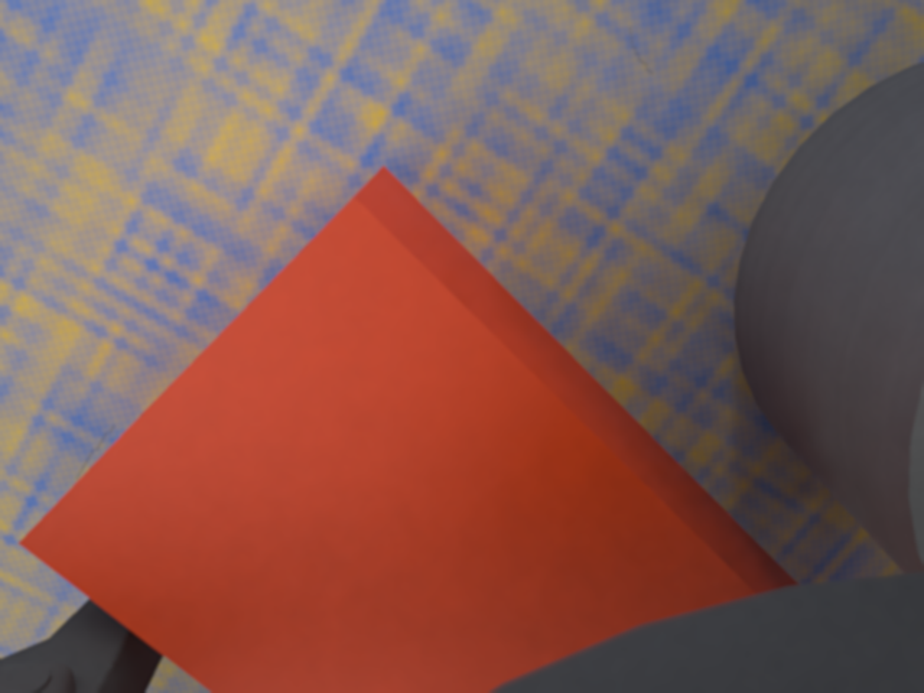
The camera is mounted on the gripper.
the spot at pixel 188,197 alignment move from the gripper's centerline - Left by 2 inches, up by 2 inches.
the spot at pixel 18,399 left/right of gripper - Left.
